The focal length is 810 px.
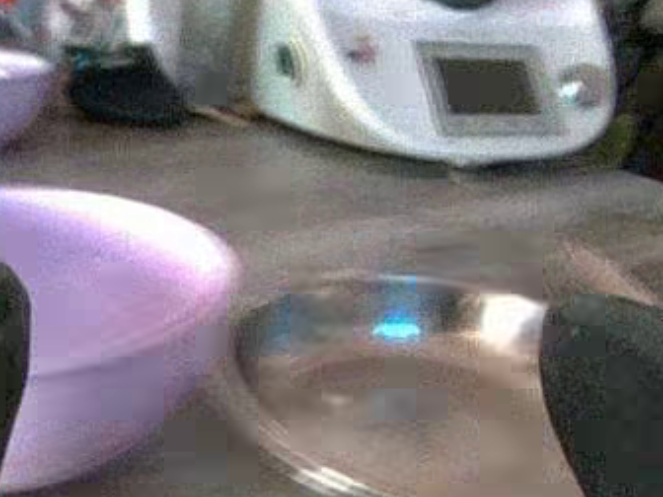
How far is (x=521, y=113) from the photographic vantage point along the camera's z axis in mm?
660

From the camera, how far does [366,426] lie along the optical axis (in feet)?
0.915

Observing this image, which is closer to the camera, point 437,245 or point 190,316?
point 190,316

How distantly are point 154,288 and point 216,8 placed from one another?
53.6 centimetres

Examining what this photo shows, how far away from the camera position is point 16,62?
59.6 cm

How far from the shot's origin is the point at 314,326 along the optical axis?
0.314 meters

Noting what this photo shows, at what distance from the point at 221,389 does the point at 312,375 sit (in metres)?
0.049

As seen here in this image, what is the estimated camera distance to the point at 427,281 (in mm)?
343

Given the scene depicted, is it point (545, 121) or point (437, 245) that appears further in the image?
point (545, 121)

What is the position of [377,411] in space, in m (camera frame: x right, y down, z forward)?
(0.016, 0.058, 0.289)

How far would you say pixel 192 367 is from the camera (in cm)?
22.0

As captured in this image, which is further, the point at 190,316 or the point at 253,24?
the point at 253,24

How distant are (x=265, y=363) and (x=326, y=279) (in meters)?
0.056

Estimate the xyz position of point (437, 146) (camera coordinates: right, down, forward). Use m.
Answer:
(0.076, -0.075, 0.612)

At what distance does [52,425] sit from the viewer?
191 mm

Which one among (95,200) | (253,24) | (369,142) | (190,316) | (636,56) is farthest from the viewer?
(636,56)

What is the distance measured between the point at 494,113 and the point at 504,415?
1.285ft

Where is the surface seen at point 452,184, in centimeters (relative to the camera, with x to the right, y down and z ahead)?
(8.8, -4.7, 61.4)

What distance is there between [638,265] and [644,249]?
1.32 inches

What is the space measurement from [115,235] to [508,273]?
238 millimetres

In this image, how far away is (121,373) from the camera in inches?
7.51

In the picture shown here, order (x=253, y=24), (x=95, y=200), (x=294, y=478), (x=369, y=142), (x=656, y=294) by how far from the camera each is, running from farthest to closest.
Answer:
(x=253, y=24) > (x=369, y=142) > (x=656, y=294) > (x=95, y=200) > (x=294, y=478)

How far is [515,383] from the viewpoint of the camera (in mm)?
314
